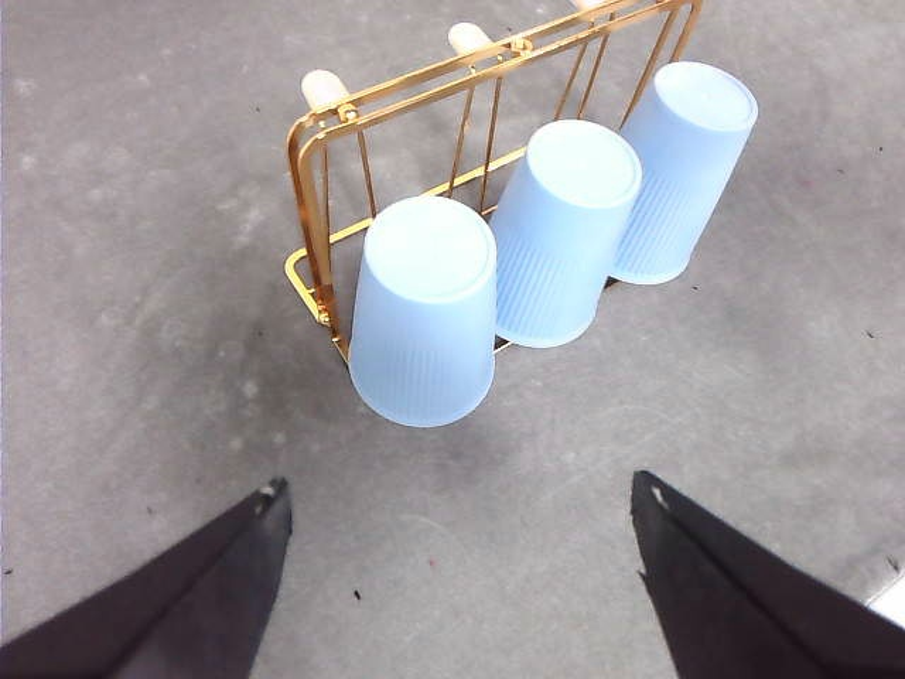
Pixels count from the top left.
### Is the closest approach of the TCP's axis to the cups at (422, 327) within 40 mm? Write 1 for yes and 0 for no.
1

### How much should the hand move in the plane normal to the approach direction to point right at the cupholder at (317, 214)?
70 mm to the left, then 20 mm up

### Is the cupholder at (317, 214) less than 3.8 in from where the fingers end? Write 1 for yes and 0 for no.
0

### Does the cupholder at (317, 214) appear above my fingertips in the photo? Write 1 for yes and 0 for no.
1

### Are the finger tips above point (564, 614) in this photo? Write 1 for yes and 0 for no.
1

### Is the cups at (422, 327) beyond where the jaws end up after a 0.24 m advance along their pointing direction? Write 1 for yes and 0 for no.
0

